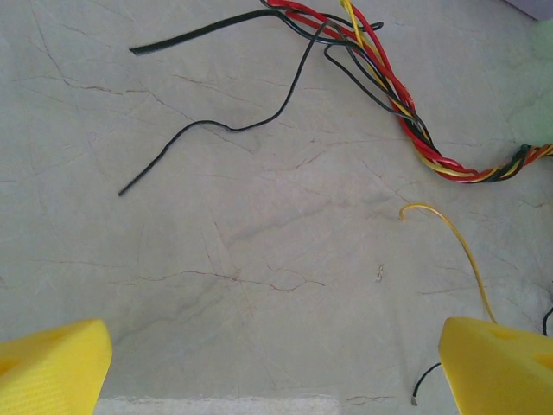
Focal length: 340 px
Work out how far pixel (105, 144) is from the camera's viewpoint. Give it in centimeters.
15.8 centimeters
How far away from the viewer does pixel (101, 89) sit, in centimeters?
15.9 centimeters
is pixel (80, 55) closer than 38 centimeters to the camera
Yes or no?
Yes
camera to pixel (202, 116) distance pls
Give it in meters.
0.175 meters
